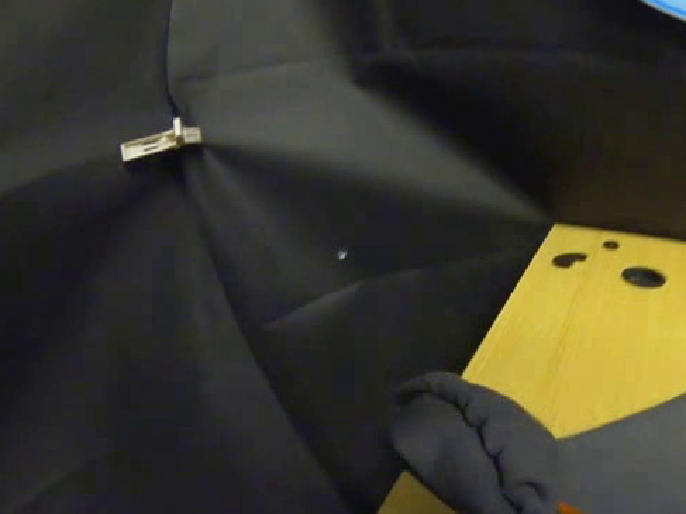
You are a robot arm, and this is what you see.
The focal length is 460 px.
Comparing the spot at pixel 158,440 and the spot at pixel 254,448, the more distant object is the spot at pixel 254,448.
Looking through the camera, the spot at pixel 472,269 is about 23.8 inches away.
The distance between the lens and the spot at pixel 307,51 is 20.7 inches.
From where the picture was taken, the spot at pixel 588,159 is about 18.7 inches away.
